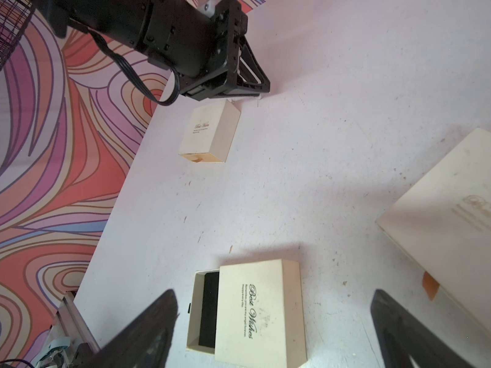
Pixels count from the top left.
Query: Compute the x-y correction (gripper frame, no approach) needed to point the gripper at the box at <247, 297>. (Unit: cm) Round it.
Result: left 3 / down 9
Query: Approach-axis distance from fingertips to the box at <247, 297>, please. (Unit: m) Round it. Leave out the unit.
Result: 0.07
